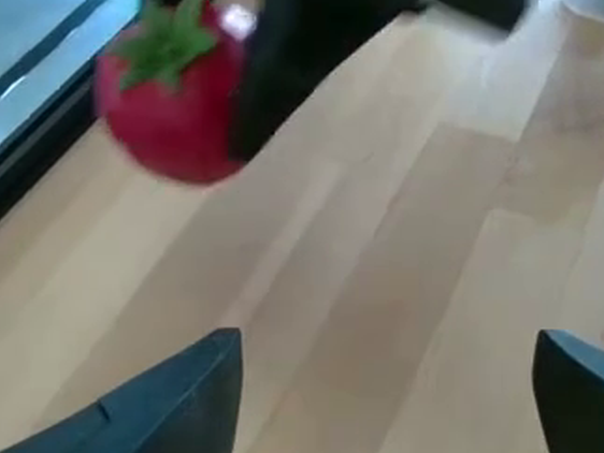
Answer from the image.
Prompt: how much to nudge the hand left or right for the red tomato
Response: Left by 6.7 cm.

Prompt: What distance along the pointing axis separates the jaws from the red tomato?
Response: 11.4 cm.

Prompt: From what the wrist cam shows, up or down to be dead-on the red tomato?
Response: Up.

